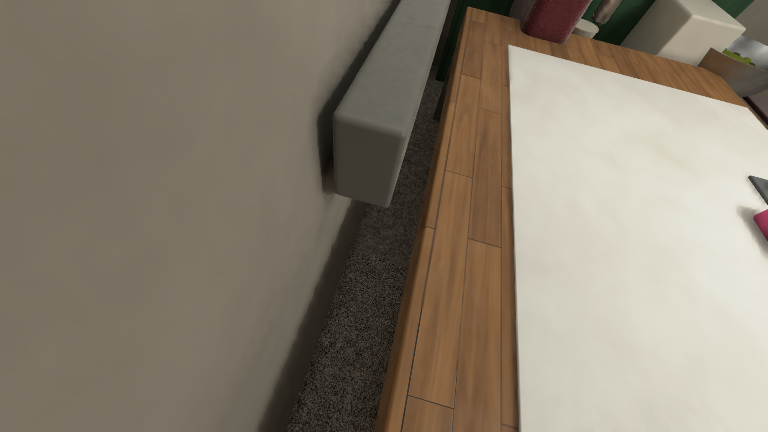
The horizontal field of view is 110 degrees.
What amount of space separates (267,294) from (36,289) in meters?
0.33

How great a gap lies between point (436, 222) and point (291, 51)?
0.53 metres

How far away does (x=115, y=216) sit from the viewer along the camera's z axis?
0.541ft

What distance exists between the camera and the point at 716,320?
0.67 meters

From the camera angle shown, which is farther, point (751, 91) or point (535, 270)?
point (751, 91)

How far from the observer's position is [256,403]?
1.830 feet

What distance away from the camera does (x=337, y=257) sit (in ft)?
3.53

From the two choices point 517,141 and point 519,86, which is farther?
point 519,86

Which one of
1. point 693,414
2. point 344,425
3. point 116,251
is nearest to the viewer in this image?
point 116,251

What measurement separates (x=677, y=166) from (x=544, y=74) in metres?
0.63

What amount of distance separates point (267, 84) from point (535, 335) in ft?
2.21

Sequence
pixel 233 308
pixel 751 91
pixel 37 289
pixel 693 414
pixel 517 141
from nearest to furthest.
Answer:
pixel 37 289, pixel 233 308, pixel 693 414, pixel 517 141, pixel 751 91

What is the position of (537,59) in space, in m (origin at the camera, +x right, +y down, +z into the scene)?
(0.751, -0.766, 1.335)

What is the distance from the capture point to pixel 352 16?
1.554 feet

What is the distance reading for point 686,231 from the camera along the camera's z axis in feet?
2.71

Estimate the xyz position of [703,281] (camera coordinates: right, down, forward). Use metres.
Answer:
(0.856, 0.175, 0.731)

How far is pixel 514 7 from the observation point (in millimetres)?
1837

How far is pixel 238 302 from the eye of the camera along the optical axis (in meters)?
0.35

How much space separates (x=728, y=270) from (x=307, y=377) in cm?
141.3

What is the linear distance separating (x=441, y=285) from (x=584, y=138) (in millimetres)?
856

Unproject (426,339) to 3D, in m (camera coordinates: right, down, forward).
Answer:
(0.088, 0.256, 0.566)

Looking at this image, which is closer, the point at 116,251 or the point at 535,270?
the point at 116,251

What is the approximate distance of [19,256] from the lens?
0.414 ft
